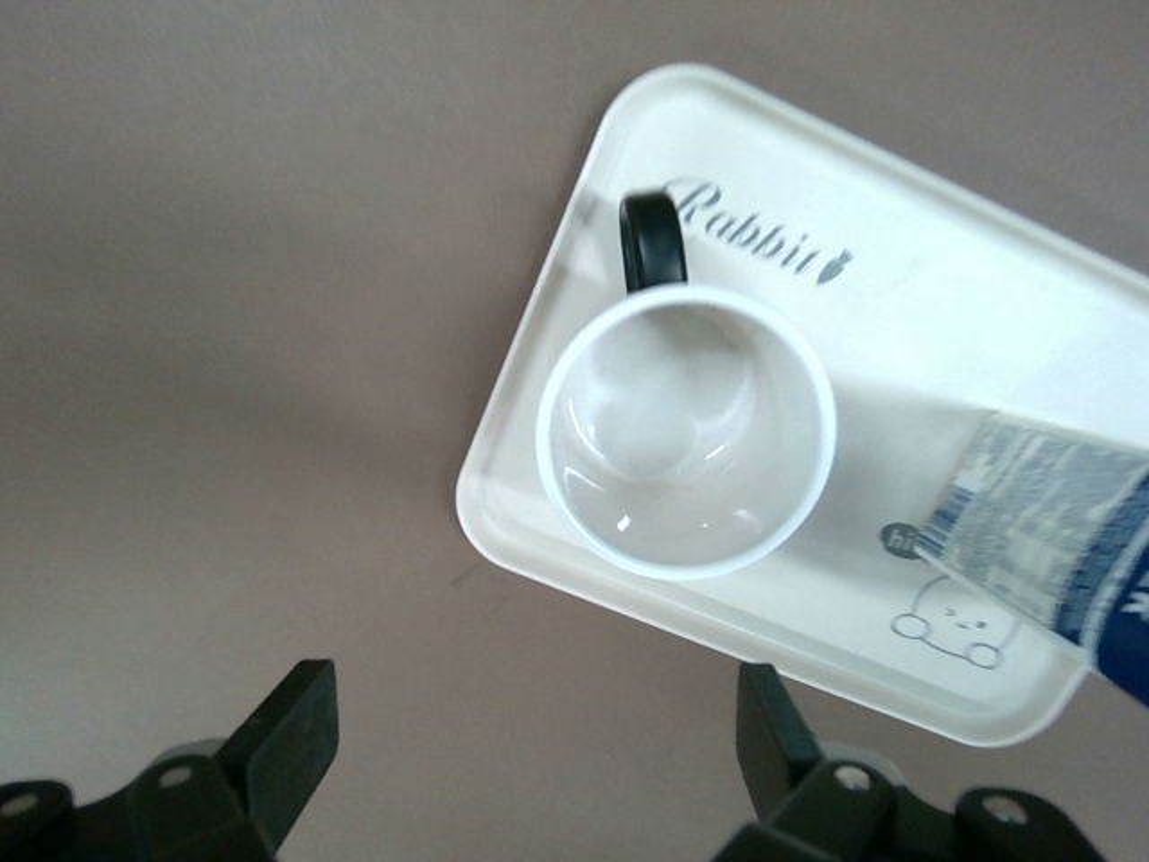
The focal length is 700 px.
Give me the width of the cup, please. I need it in centimetres. Use a full sentence.

The physical width of the cup comes out to 9.7 centimeters.

Is the milk nearer the camera than the tray, or is it the reverse? Use a full sentence.

Comparing the milk and the tray, the smaller distance from the camera belongs to the milk.

How long would a straight line from the milk seen at (1069, 541) to the tray seen at (934, 343) be, in centimetres? Use a full sentence.

Taking depth into account, the milk and the tray are 10.3 centimeters apart.

